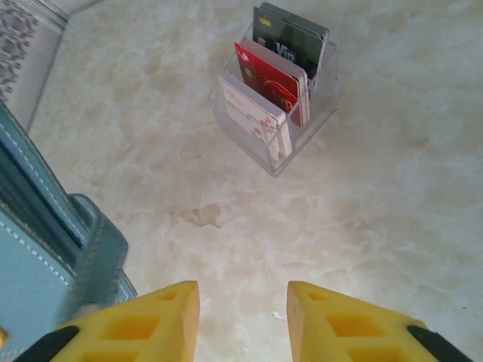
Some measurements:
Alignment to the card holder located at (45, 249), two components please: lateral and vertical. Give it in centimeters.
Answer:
left: 6.5 / up: 1.1
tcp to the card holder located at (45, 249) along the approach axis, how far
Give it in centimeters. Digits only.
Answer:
1.0
